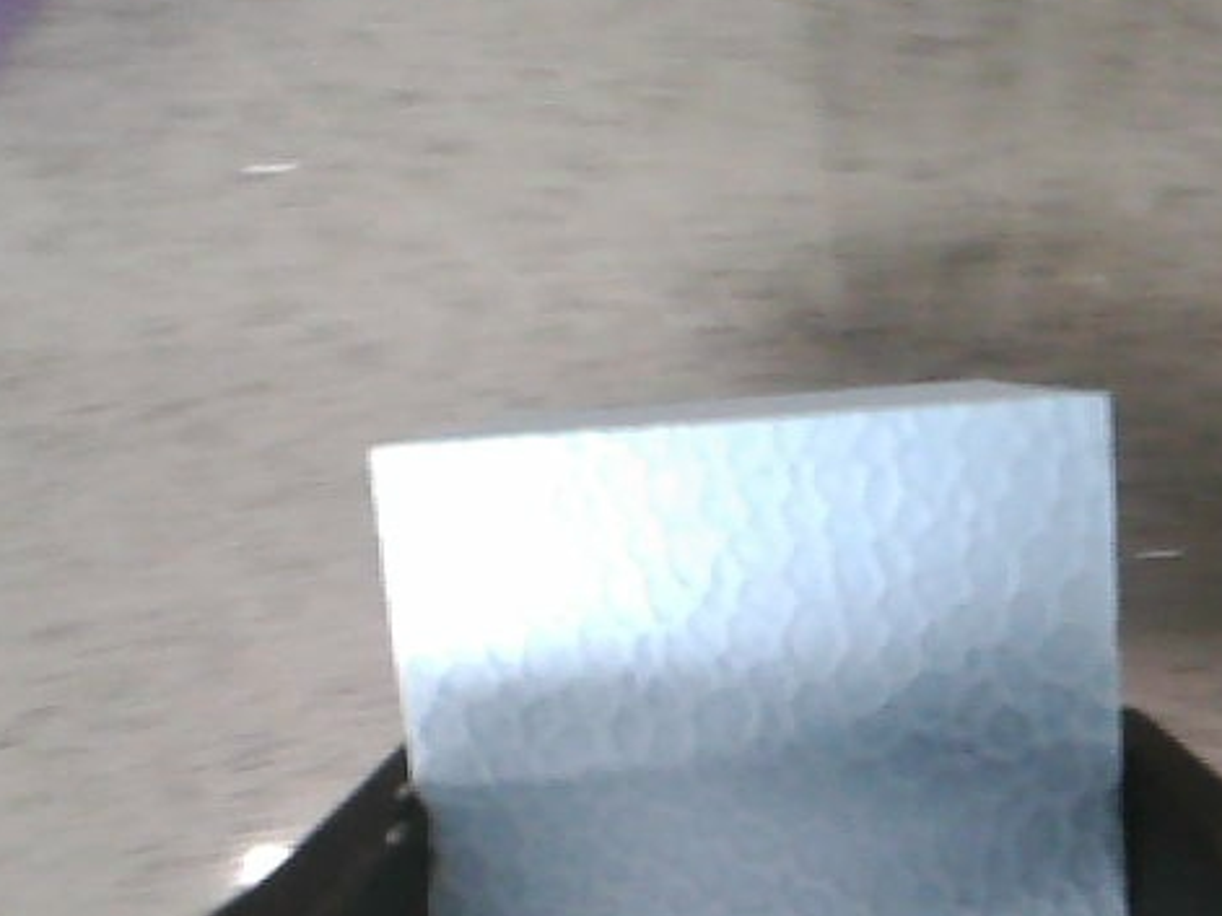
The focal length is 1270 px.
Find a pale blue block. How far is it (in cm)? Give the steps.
Location: (758, 670)
Endpoints: (419, 788), (1115, 737)
Apparent size = √((1115 − 419)² + (788 − 737)²) = 698 px
True size ≈ 5.6 cm
Depth = focal length × true size ÷ apparent size = 1270 × 5.6 ÷ 698 = 10.2 cm
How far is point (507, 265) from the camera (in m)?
0.24
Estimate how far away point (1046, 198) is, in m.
0.23
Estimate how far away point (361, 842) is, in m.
0.09
